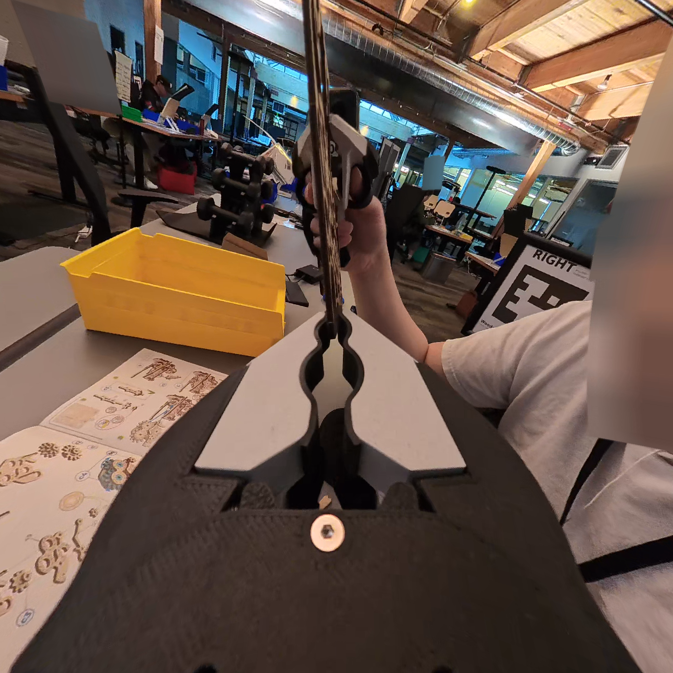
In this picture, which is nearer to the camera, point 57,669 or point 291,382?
point 57,669

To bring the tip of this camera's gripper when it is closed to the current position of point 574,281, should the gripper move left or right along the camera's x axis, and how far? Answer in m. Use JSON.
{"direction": "right", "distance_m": 0.538}

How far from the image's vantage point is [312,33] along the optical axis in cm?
9.8

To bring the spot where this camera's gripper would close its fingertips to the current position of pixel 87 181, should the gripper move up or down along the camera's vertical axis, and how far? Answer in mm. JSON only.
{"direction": "up", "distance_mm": 454}

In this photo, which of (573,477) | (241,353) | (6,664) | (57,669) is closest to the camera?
(57,669)

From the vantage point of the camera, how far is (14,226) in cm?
193.6

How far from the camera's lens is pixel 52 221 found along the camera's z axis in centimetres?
216.1

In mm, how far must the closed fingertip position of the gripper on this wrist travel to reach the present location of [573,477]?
343

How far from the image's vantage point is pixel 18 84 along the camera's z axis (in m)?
1.615

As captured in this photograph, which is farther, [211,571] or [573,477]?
[573,477]

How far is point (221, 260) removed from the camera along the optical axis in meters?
0.573

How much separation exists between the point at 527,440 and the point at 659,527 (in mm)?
128

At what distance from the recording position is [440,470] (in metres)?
0.064

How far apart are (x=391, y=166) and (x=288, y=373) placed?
6.234 ft

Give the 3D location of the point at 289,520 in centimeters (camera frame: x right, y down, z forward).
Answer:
(-0.9, 3.4, 5.2)

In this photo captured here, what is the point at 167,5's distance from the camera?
182.75 inches

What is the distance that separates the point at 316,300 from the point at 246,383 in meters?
0.751

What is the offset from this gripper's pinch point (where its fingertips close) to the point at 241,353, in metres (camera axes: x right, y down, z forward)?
(-0.157, 0.043, 0.318)

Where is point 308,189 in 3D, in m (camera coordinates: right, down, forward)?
(-0.026, -0.140, 0.268)

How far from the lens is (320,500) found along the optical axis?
0.313 metres

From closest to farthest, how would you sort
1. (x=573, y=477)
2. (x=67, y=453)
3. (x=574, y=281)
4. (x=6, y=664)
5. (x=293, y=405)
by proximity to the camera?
(x=293, y=405), (x=6, y=664), (x=67, y=453), (x=573, y=477), (x=574, y=281)

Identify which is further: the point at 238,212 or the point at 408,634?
the point at 238,212

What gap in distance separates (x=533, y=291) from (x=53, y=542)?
0.899 metres

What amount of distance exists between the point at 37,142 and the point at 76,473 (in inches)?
237.11

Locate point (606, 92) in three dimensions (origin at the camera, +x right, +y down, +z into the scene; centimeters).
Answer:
(449.5, -406.4, 469.4)

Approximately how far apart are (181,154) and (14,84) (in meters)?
2.628

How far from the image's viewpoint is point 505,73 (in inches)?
192.93
